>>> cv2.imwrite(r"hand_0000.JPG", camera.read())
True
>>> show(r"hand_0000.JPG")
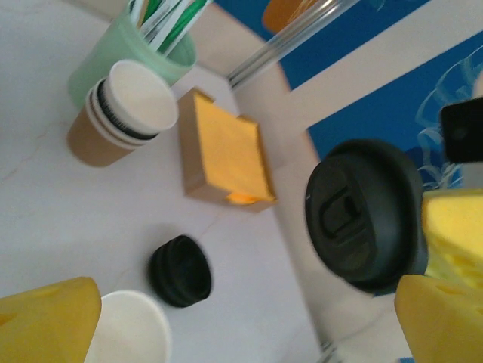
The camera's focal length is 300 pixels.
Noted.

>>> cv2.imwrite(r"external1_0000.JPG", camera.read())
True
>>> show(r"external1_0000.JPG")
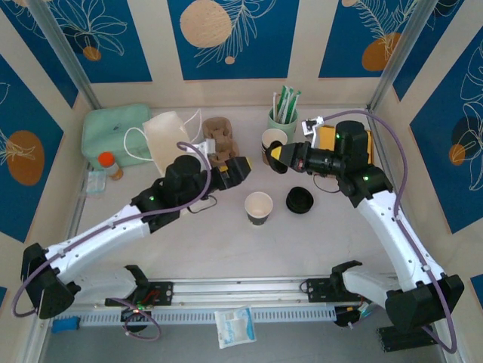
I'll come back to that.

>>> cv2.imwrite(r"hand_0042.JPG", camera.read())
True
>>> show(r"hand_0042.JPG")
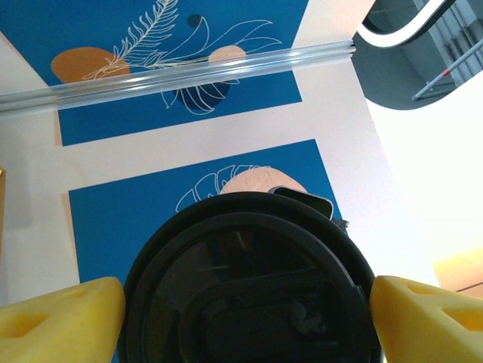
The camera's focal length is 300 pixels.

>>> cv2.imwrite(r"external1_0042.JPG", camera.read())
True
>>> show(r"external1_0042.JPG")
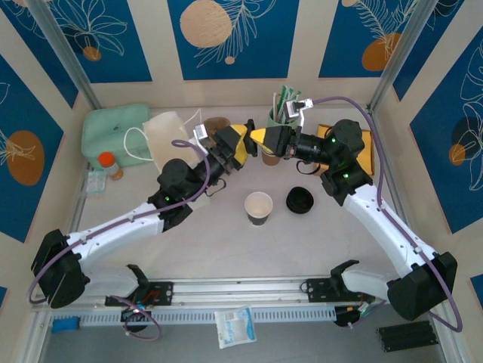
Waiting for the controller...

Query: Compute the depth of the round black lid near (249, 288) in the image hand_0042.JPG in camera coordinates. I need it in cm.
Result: 8.5 cm
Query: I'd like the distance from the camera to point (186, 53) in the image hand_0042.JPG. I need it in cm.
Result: 72.5 cm
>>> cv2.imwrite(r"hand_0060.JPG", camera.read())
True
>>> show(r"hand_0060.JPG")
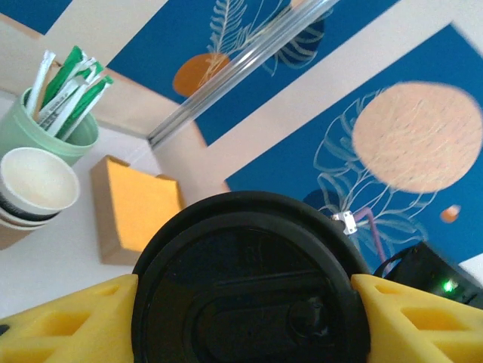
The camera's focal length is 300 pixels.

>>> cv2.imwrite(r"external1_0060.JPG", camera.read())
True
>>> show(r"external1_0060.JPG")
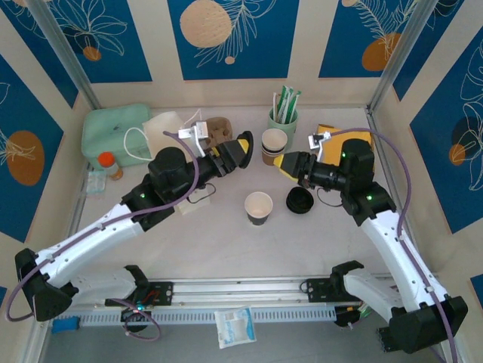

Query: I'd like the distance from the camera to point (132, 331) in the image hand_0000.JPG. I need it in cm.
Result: 27.7 cm
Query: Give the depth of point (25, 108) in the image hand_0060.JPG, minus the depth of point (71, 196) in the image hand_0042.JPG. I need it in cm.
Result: -31.5 cm
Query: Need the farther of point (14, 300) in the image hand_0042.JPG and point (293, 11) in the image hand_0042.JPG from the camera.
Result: point (293, 11) in the image hand_0042.JPG
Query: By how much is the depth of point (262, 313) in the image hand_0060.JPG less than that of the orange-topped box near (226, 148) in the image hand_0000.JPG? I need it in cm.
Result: 50.7 cm
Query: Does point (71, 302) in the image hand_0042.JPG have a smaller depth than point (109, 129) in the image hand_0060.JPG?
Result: yes
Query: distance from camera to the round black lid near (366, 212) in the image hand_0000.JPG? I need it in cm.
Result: 13.9 cm
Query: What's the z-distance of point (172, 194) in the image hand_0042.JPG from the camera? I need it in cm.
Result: 70.4 cm
